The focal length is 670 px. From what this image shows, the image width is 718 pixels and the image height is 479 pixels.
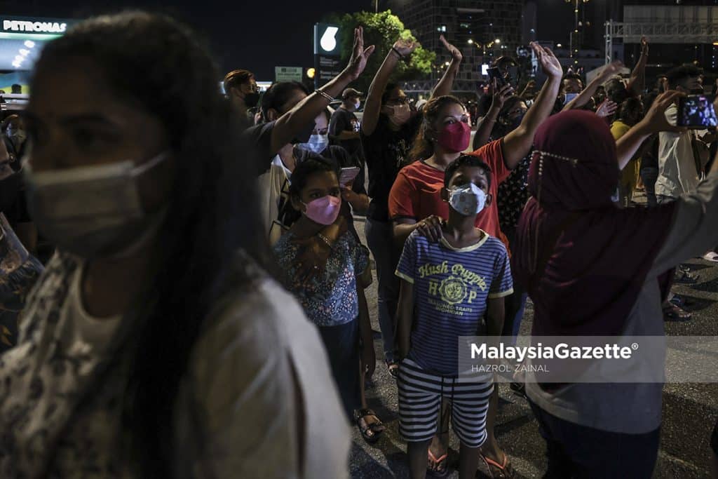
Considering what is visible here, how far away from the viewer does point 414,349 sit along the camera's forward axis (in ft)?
10.6

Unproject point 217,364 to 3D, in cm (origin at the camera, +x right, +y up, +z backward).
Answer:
(-21, -19, -100)

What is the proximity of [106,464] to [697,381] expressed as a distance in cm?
461

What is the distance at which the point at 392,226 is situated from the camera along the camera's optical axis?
411cm

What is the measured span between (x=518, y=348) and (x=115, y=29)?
435 cm

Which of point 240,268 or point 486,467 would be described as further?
point 486,467

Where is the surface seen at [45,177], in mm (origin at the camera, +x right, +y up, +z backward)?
(-518, 103, -1107)

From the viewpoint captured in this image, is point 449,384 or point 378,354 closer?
point 449,384

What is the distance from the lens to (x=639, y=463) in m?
2.28

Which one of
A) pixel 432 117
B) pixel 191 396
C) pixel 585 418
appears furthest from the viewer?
pixel 432 117

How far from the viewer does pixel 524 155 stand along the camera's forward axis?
12.6ft

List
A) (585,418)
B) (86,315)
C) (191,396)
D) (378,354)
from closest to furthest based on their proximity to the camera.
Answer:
(191,396) → (86,315) → (585,418) → (378,354)

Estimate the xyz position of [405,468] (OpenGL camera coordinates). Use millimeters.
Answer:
(254, -1248, -3650)

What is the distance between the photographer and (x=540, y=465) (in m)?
3.69

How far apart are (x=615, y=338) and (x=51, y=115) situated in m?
1.86

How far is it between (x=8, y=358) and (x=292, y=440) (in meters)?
0.70

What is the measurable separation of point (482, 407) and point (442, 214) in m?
1.09

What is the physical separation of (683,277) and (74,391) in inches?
296

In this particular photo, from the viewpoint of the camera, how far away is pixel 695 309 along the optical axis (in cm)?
645

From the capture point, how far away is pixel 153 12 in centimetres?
122

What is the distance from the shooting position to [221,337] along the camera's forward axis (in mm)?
1008

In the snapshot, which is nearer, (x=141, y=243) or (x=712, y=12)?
(x=141, y=243)

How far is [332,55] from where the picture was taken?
155ft
